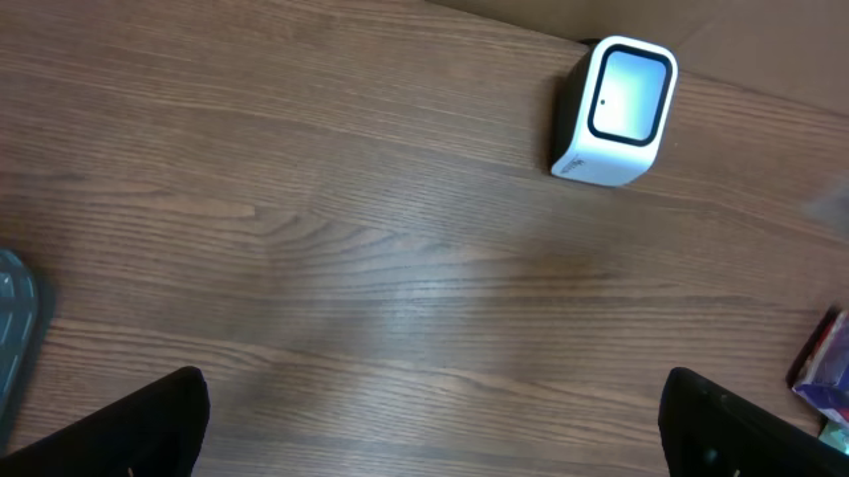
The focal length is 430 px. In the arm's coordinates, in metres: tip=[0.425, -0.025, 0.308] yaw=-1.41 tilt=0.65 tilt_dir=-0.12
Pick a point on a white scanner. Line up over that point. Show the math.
White scanner: at (614, 92)
Spot straight below the gripper: (355, 328)
Gap right in the picture ≈ 0.225 m
Gap up in the picture ≈ 0.219 m
Picture right, in the arm's axes = (cos(yaw), sin(yaw)) = (cos(-1.41), sin(-1.41)) = (0.160, -0.987)
Picture up, in the arm's axes = (-sin(yaw), cos(yaw)) = (0.987, 0.160)
Move = gap right × picture right + gap up × picture up = 0.225 × (0.160, -0.987) + 0.219 × (0.987, 0.160) = (0.252, -0.187) m
Goal = tip + move = (0.425, -0.025) + (0.252, -0.187) = (0.677, -0.212) m
Distance to move = √(0.252² + (-0.187)²) = 0.314 m
Lined up before moving (within 0.02 m)? 0.314 ≥ 0.02, so no
